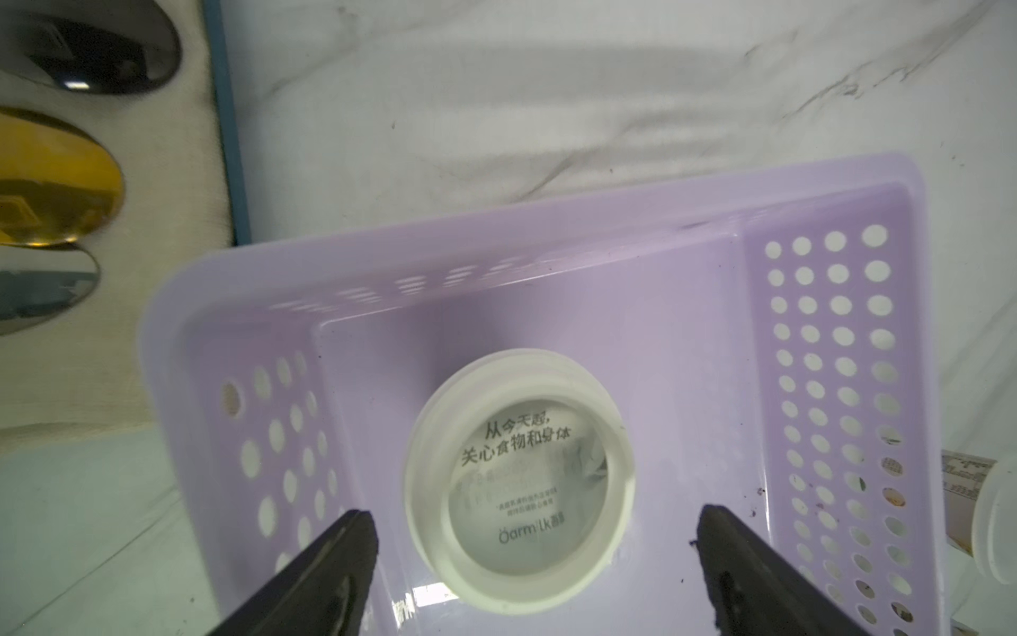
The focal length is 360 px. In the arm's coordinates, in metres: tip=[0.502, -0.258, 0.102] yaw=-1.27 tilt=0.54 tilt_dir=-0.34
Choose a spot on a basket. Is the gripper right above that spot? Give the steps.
Basket: at (732, 294)
Where the gripper would land: (468, 428)
Offset right in the picture ≈ 0.158 m
Offset up in the picture ≈ 0.059 m
Picture right, in the arm's axes = (cos(yaw), sin(yaw)) = (cos(-1.27), sin(-1.27)) = (0.296, -0.955)
Picture up, in the arm's axes = (-sin(yaw), cos(yaw)) = (0.955, 0.296)
Move = offset right × picture right + offset up × picture up = 0.158 × (0.296, -0.955) + 0.059 × (0.955, 0.296) = (0.103, -0.133) m
Goal = tip + move = (0.502, -0.258) + (0.103, -0.133) = (0.605, -0.391) m
Length of the move = √(0.103² + (-0.133)²) = 0.168 m
Lined up (within 0.02 m)? 0.168 ≥ 0.02, so no
